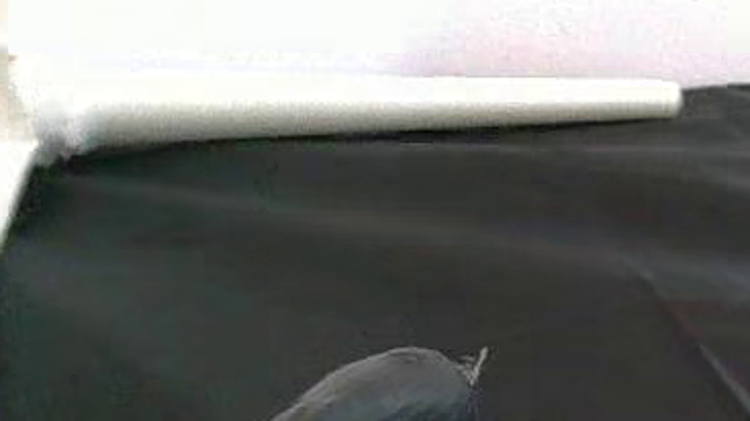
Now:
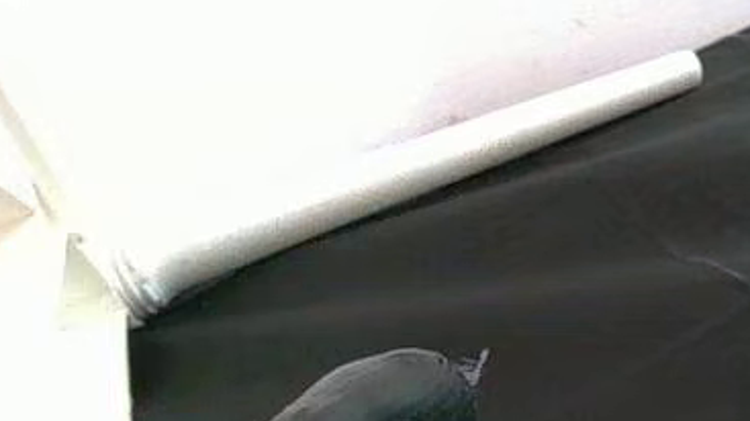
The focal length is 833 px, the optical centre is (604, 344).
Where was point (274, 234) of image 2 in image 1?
[219, 121]
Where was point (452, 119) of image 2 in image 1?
[430, 71]
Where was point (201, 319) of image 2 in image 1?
[117, 178]
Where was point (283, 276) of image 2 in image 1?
[214, 164]
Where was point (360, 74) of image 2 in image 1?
[352, 3]
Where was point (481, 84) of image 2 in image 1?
[466, 51]
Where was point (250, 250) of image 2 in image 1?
[189, 129]
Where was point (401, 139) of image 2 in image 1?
[373, 78]
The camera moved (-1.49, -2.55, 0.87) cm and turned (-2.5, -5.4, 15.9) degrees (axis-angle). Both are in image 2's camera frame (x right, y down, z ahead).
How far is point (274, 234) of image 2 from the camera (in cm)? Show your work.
Same point in image 1: (219, 121)
Lens distortion: small
Corrected for the turn = (219, 121) rotated by (2.5, 5.4, -15.9) degrees = (258, 192)
Parallax in y = 192 − 234 = -42 px
Pixels from centre = 192 − 344 = -152 px
Depth = (focal length × move down − pixels from centre × move ahead) / parallax = (833 × (-2.55) − (-152) × 0.87) / (-42) = (-2124.15 − (-132.24)) / (-42) = -1991.91 / (-42) = 47.4 cm
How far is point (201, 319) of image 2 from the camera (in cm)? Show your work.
Same point in image 1: (117, 178)
Lens distortion: small
Corrected for the turn = (117, 178) rotated by (2.5, 5.4, -15.9) degrees = (184, 273)
Parallax in y = 273 − 319 = -46 px
Pixels from centre = 273 − 344 = -71 px
Depth = (focal length × move down − pixels from centre × move ahead) / parallax = (833 × (-2.55) − (-71) × 0.87) / (-46) = (-2124.15 − (-61.77)) / (-46) = -2062.38 / (-46) = 44.8 cm
